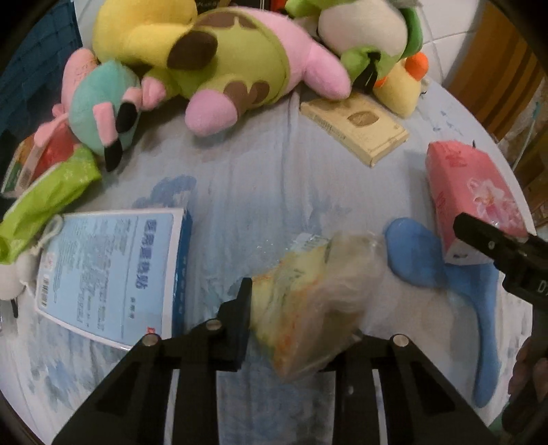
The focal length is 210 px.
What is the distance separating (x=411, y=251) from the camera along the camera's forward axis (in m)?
0.141

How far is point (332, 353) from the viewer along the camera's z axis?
0.063 m

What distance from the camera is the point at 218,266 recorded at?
0.136 m

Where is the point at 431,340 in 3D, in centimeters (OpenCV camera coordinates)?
(13.0, 8.9, 11.9)

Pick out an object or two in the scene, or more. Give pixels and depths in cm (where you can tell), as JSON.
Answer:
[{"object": "light blue box", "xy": [106, 270], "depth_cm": 11.0}, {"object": "green pouch", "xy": [47, 198]}, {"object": "tissue pack", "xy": [476, 191]}, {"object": "dark blue woven container", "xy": [30, 68]}, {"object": "beige flat box", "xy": [356, 126], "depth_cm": 19.1}, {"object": "blue tablecloth", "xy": [260, 178], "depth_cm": 16.7}]

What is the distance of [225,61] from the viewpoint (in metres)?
0.121

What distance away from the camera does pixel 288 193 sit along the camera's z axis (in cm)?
16.2

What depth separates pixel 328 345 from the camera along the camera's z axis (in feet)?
0.206

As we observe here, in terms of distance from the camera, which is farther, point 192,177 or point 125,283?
point 192,177

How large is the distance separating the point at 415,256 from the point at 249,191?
0.143 m

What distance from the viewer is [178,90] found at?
0.499 ft

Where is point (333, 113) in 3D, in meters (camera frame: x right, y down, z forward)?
(0.066, -0.130, 0.198)

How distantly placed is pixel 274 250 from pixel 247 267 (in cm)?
2.2

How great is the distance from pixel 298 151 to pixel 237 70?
9.1 cm

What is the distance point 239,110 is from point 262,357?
17.6 cm

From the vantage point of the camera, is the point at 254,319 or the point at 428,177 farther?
the point at 428,177

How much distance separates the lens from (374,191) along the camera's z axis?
0.170 m

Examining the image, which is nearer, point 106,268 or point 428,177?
point 106,268
